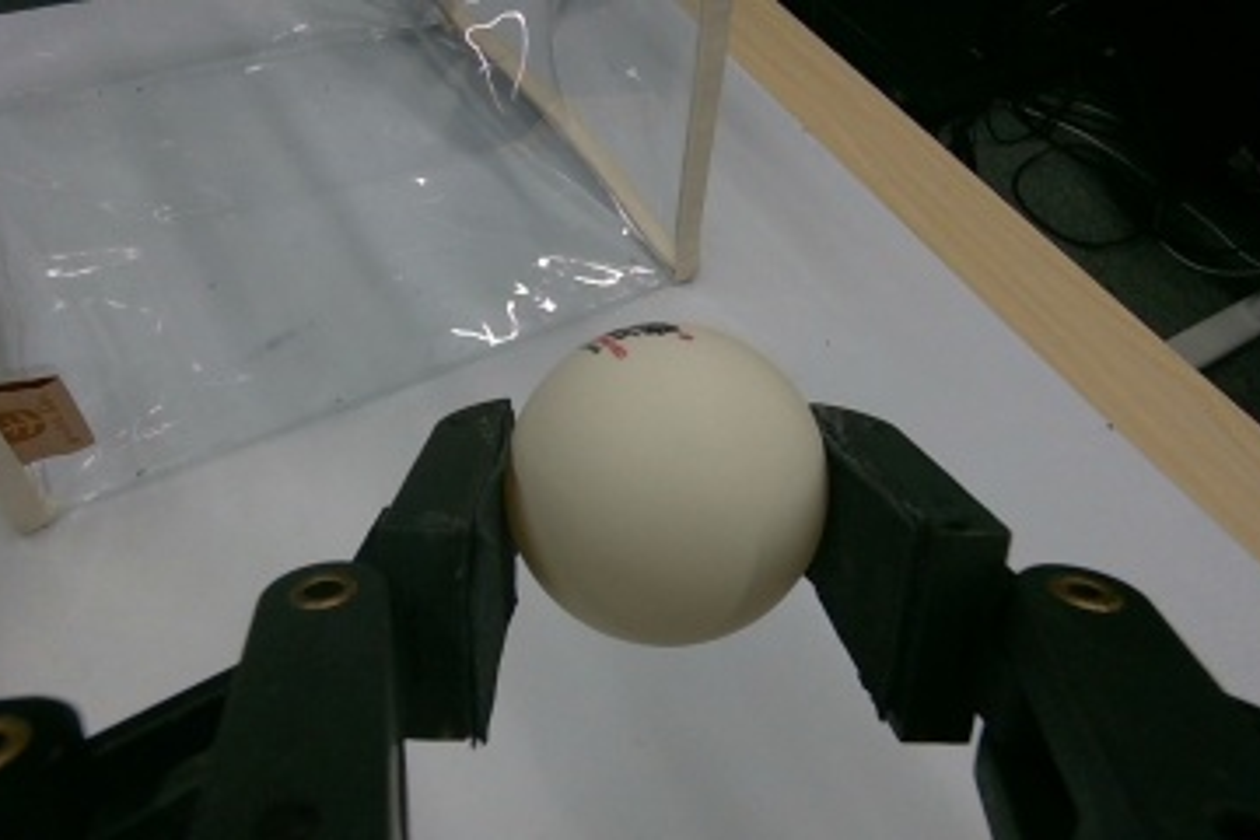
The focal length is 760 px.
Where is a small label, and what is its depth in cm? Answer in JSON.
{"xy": [36, 421], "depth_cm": 19.6}
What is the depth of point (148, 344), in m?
0.264
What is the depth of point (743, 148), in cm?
37.6
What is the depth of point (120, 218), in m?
0.292
